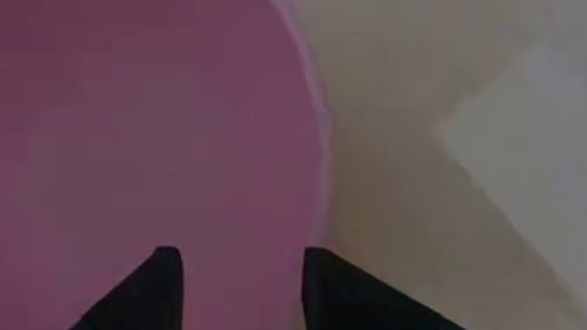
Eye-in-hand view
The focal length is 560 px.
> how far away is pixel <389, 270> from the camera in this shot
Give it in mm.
186 mm
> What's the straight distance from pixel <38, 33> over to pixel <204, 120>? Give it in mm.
62 mm
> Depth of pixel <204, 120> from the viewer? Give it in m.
0.186 m
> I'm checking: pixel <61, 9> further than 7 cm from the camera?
Yes
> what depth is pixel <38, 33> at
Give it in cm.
17.5 cm
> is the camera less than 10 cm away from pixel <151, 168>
No
